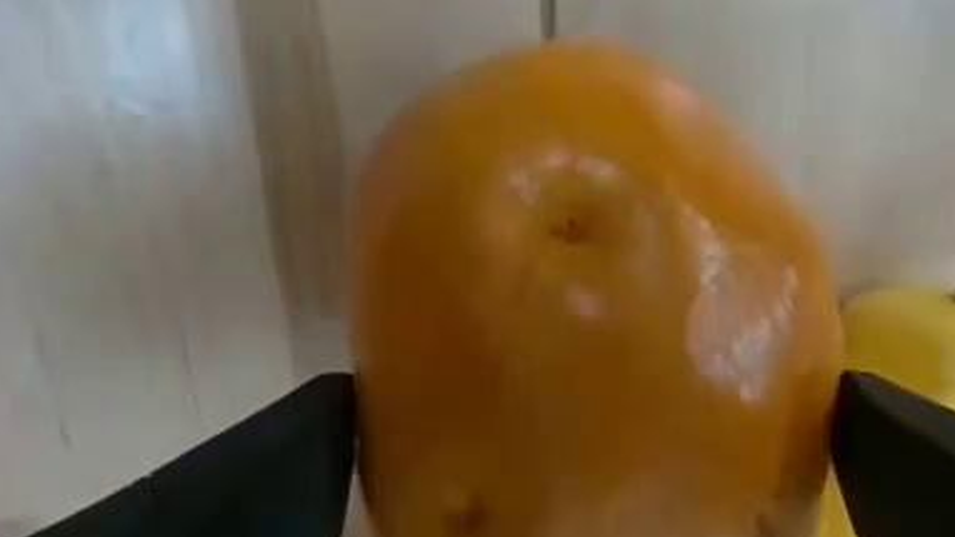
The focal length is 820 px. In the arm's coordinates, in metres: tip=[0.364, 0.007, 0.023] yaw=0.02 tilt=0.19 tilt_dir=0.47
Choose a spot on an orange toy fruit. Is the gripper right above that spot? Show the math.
Orange toy fruit: pixel (598, 320)
Spot straight below the gripper: (615, 418)
Offset right in the image ≈ -0.008 m
Offset up in the image ≈ 0.020 m
Image right, in the arm's axes = (cos(yaw), sin(yaw)) = (cos(0.02), sin(0.02)) = (1.000, 0.020)
Image up, in the arm's axes = (-sin(yaw), cos(yaw)) = (-0.020, 1.000)
Move = offset right * image right + offset up * image up = -0.008 * (1.000, 0.020) + 0.020 * (-0.020, 1.000) = (-0.008, 0.020) m
New position = tip + move = (0.364, 0.007) + (-0.008, 0.020) = (0.356, 0.027) m
Distance to move = sqrt((-0.008)^2 + 0.020^2) = 0.022 m
Lined up (within 0.02 m)? 0.022 >= 0.02, so no
